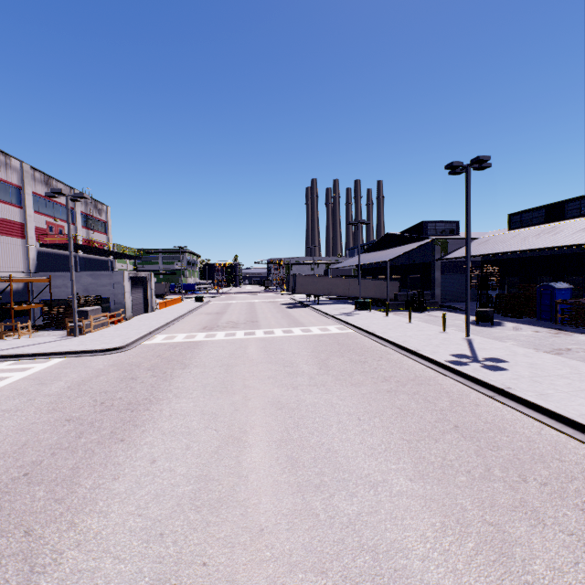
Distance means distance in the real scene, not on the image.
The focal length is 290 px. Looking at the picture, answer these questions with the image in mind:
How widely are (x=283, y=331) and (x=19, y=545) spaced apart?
17945 millimetres

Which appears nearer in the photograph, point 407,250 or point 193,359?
point 193,359

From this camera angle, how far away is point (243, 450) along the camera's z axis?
22.4 feet

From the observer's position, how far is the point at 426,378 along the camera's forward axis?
11.2 meters

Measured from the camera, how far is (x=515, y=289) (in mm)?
31062

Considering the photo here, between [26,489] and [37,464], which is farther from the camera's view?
[37,464]

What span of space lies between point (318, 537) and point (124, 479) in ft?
13.4

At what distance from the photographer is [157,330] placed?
2364 cm

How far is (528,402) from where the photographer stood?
844 centimetres

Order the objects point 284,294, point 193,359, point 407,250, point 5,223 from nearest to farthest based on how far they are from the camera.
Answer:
point 193,359 → point 5,223 → point 407,250 → point 284,294

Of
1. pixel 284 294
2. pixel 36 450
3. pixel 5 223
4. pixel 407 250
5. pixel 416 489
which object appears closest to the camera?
pixel 416 489

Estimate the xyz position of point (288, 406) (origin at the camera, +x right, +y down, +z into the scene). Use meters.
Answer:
(-0.13, 3.55, 9.12)

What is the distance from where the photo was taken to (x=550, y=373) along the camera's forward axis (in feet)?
34.9

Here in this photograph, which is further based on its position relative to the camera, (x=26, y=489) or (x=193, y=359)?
(x=193, y=359)

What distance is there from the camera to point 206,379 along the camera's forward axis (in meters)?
11.8

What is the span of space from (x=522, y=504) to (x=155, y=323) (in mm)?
26976

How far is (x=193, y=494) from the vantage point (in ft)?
18.0

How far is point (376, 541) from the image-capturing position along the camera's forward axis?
439 cm

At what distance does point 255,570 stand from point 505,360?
1265 cm

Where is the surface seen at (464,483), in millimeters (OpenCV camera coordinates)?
(3265, 3629, 5543)

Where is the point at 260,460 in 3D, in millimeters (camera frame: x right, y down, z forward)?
(-715, 3694, 6441)

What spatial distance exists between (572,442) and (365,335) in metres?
12.7

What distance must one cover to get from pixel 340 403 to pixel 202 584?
602cm
